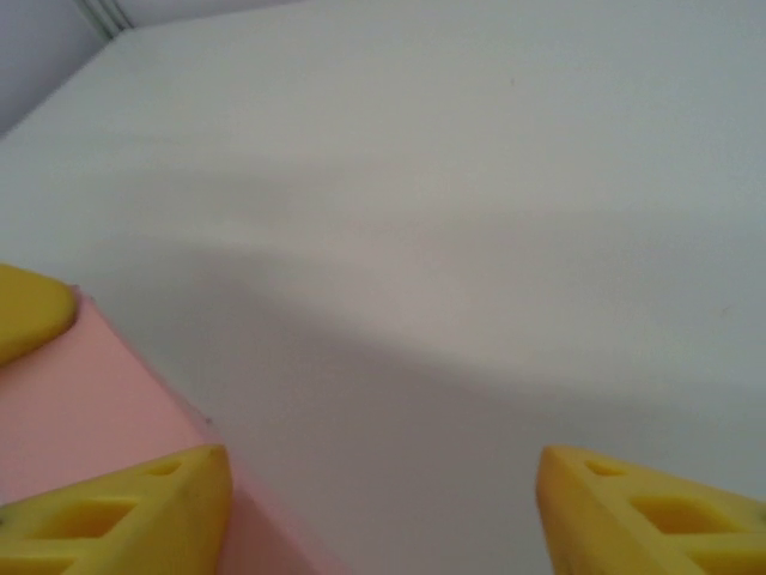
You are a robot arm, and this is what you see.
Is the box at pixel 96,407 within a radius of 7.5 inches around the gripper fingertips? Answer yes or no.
Yes.
